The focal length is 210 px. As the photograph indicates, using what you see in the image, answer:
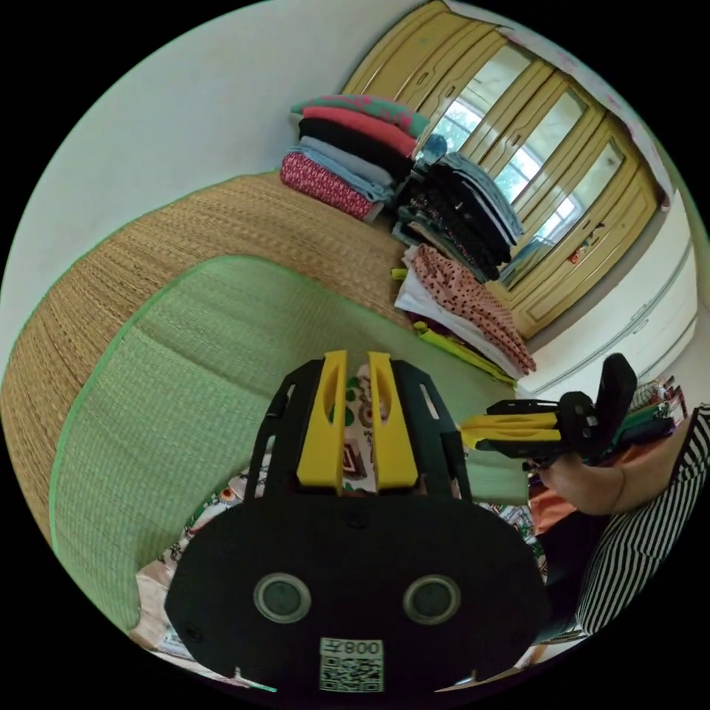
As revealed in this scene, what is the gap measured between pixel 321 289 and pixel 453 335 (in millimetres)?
312

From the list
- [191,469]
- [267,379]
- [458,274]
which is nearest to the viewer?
[191,469]

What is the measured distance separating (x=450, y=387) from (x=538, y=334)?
152.8 centimetres

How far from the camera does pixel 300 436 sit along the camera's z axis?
0.075m

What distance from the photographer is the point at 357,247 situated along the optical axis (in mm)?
550

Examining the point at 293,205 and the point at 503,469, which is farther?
the point at 293,205

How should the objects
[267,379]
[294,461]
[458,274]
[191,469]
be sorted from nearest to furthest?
1. [294,461]
2. [191,469]
3. [267,379]
4. [458,274]

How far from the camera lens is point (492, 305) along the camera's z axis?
54.1 centimetres

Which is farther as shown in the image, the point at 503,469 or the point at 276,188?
the point at 276,188

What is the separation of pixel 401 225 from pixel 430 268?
1.313ft

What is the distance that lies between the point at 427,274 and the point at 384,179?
477mm

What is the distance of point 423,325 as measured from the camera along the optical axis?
1.455ft

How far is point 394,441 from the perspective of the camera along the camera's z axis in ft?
0.242

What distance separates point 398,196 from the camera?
2.406 feet

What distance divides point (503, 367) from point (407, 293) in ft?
1.118

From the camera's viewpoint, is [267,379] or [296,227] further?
[296,227]

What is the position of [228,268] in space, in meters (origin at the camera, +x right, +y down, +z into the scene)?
(-0.236, -0.171, 0.314)

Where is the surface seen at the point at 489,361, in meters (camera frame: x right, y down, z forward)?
(0.352, -0.004, 0.491)

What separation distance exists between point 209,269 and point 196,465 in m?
0.319

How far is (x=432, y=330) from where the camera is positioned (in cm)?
45.0

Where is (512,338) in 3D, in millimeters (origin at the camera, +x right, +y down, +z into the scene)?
(425, -67, 477)

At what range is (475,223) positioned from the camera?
0.600 m

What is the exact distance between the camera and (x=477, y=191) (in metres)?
0.519
